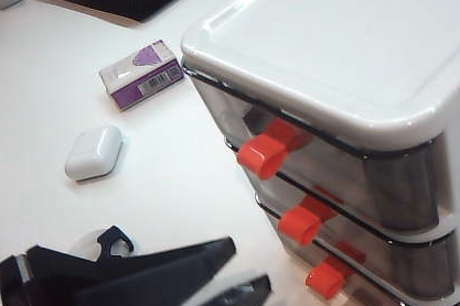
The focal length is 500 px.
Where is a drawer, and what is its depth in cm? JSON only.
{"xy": [389, 189], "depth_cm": 16.5}
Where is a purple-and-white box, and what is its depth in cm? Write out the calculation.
Pixel: (147, 72)
Edges: (108, 92), (175, 56)
Span in pixels = sqrt((175 - 108)^2 + (92 - 56)^2) = 76 px
Actual span ≈ 7.3 cm
Depth = focal length * actual span / span in pixels = 500 * 7.3 / 76 = 48.0 cm
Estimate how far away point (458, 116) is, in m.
0.15
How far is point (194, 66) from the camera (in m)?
0.22
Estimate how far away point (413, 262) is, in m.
0.19
